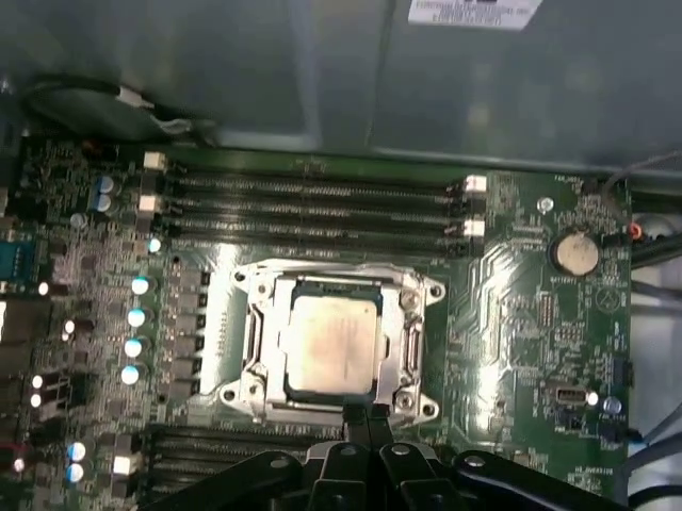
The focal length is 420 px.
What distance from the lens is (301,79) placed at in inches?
5.65

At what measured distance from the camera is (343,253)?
203 millimetres

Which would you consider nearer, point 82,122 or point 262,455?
point 262,455

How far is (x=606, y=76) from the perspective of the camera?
0.406 ft

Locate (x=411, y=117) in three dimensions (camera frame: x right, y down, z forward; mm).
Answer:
(29, -56, 165)

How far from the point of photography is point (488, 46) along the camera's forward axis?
0.116 meters

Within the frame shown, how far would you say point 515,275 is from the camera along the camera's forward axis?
0.669 ft

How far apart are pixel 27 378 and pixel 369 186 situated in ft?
0.606

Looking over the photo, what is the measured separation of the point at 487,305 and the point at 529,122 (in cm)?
8.5

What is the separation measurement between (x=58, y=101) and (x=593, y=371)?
0.860ft

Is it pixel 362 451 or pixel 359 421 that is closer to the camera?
pixel 362 451

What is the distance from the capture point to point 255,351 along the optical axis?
0.640 ft

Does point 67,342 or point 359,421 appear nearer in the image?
point 359,421

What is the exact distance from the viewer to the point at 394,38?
11.6 centimetres

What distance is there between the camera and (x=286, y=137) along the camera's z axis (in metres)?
0.202

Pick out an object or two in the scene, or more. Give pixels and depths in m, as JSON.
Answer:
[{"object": "cpu cover", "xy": [278, 352], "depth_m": 0.193}, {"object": "coin battery", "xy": [575, 251], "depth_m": 0.199}]

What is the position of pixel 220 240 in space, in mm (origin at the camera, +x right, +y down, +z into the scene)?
(-57, -10, 204)

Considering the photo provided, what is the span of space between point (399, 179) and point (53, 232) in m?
0.170
